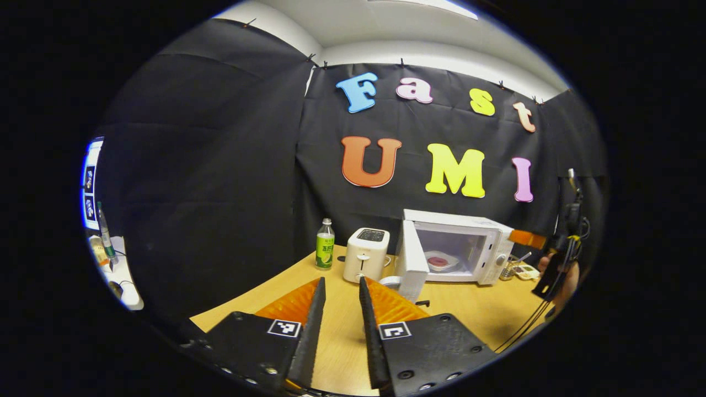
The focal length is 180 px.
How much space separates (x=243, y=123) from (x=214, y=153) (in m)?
0.210

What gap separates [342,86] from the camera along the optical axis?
88.1cm

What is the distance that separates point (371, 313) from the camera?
0.084 metres

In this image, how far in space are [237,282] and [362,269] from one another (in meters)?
0.677

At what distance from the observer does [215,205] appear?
58.2 cm

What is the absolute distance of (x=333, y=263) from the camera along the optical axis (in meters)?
0.637

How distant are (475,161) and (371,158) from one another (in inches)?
22.19

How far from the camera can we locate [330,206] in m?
0.928

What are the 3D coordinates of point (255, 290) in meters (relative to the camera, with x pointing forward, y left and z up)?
(0.379, 0.264, -0.277)

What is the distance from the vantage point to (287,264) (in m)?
0.955

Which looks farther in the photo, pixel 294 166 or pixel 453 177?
pixel 294 166

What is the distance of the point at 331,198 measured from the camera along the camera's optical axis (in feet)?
3.032

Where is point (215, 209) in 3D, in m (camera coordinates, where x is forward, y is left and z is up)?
(0.583, 0.568, -0.037)

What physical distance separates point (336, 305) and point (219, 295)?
67.9 cm

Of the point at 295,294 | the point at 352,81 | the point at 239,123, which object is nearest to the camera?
the point at 295,294

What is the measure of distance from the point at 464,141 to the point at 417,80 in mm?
518

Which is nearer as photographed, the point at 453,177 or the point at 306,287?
the point at 306,287

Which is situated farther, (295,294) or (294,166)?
(294,166)

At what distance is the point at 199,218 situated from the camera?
0.519 m

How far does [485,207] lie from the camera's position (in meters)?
0.723

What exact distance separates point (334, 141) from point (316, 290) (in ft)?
3.000

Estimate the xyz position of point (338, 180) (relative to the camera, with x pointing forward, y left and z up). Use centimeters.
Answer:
(91.1, 6.0, 12.7)

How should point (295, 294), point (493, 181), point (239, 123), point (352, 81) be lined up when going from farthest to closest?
point (352, 81) > point (493, 181) > point (239, 123) > point (295, 294)
